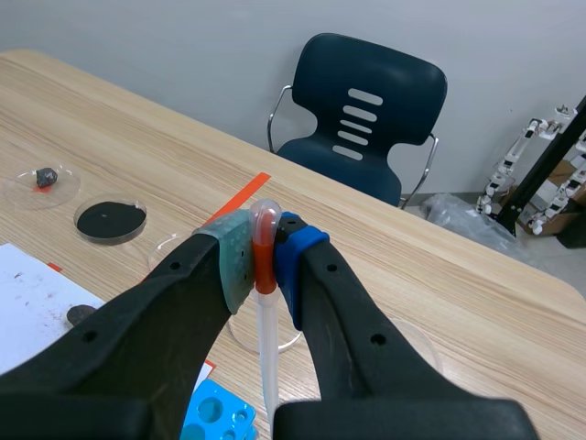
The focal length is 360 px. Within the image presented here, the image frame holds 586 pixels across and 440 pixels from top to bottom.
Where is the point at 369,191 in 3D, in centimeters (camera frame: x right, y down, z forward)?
(22.3, -8.4, 112.8)

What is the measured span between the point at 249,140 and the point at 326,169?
1.165 ft

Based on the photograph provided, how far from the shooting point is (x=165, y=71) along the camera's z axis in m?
1.121

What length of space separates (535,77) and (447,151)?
16.20 inches

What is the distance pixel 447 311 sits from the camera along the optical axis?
0.474m

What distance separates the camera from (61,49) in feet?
3.360

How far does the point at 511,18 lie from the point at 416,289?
3.764ft

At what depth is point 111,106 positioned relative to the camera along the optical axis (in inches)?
26.87

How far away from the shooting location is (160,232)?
0.484m

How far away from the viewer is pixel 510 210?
67.02 inches

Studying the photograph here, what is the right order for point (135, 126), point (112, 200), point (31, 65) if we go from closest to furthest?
point (112, 200) < point (135, 126) < point (31, 65)

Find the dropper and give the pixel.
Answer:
(266, 313)

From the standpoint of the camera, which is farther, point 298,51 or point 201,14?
point 298,51

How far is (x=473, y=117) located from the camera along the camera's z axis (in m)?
1.446

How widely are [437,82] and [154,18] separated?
0.821 m

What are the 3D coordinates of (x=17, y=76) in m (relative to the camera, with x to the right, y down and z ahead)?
(-0.554, -0.279, 0.698)

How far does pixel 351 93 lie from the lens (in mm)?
1106

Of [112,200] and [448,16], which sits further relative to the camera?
[448,16]
